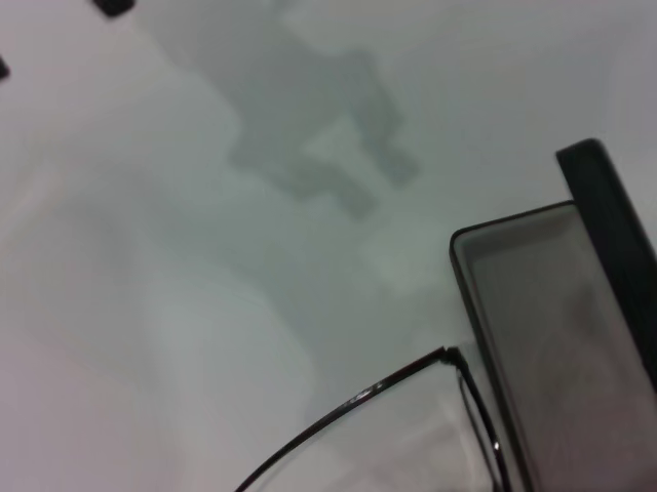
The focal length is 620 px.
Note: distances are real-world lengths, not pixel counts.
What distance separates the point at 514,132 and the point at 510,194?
0.116ft

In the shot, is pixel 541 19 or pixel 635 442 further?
pixel 541 19

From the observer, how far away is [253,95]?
1.137 feet

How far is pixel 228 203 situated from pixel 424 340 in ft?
0.403

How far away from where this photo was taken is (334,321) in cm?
29.3

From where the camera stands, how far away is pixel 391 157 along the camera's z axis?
1.066 feet

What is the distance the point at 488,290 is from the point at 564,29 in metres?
0.161

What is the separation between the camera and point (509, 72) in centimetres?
33.5

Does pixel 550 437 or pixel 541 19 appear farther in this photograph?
pixel 541 19

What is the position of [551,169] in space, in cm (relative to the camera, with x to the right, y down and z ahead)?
(10.8, -3.9, 31.2)

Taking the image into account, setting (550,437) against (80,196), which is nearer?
(550,437)

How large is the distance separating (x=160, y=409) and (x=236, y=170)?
127mm

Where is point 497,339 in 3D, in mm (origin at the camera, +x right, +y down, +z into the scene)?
(70, 40, 270)

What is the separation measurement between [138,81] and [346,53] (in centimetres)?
12.0

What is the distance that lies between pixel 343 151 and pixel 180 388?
14.5 cm

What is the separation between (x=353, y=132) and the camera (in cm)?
33.2

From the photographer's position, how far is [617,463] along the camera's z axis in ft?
0.820

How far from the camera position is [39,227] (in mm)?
325

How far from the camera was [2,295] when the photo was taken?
310mm

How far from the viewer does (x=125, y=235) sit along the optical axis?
317 millimetres

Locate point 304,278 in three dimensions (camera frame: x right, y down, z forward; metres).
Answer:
(-0.015, 0.015, 0.303)
